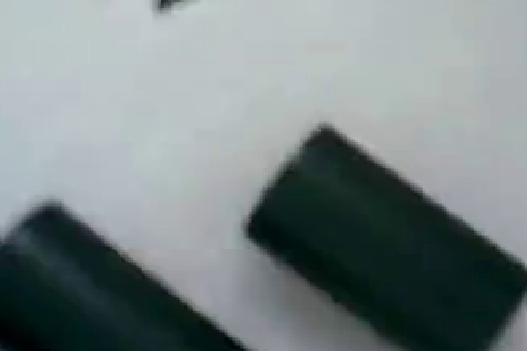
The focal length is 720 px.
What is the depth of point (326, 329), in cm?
23.9
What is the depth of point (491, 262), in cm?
19.4
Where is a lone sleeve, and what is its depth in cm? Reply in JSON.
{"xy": [387, 252], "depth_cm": 18.9}
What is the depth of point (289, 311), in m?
0.24
